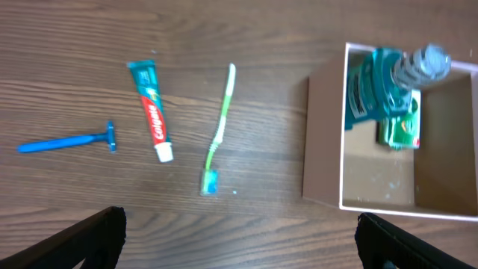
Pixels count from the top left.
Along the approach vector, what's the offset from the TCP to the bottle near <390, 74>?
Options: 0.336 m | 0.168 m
0.168 m

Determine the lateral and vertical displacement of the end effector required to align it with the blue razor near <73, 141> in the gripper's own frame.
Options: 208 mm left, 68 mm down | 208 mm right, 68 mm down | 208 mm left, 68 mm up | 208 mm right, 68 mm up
208 mm left, 68 mm down

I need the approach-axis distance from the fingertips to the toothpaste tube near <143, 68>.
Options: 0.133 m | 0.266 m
0.266 m

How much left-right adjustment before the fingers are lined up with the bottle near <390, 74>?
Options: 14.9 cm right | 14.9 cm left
14.9 cm right

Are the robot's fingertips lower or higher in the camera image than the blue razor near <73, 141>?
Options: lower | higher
lower

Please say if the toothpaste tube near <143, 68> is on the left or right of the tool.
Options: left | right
left

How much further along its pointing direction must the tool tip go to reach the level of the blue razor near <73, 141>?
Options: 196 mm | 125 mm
196 mm

